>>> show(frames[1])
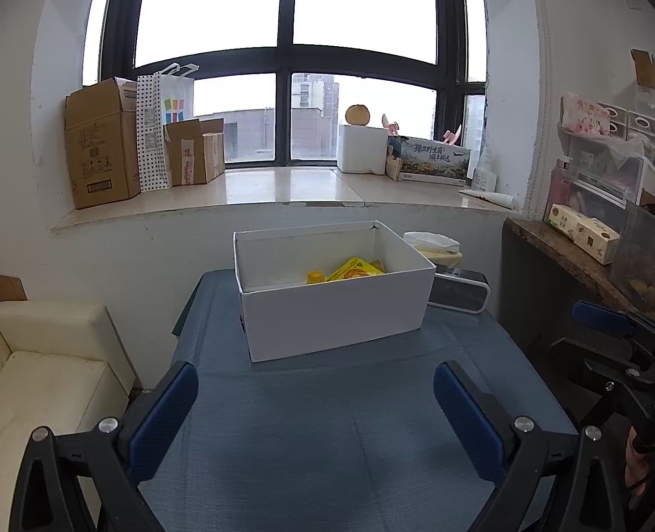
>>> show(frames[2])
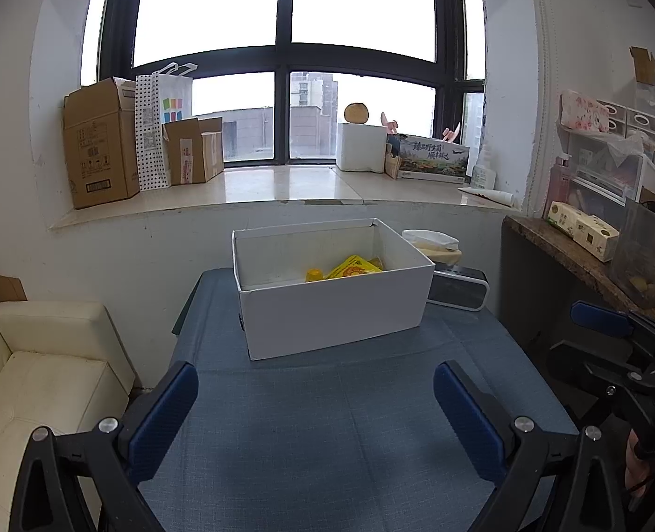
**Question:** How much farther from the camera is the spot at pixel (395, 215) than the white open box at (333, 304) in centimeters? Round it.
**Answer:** 32 cm

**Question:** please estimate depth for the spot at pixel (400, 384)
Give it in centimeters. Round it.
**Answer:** 36 cm

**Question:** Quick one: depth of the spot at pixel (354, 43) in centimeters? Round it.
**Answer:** 92 cm

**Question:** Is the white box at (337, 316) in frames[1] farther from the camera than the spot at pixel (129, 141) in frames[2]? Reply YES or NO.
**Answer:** NO

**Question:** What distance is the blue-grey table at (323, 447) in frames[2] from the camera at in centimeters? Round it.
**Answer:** 27 cm

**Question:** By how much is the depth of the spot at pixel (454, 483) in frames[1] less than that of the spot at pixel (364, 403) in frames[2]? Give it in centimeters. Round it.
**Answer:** 10 cm

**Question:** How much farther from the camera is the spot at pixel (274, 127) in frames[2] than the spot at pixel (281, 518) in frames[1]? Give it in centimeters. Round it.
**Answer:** 86 cm

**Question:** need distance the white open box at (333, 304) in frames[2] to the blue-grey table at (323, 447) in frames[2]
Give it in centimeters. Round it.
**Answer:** 18 cm

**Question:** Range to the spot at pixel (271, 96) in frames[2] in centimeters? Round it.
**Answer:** 100 cm

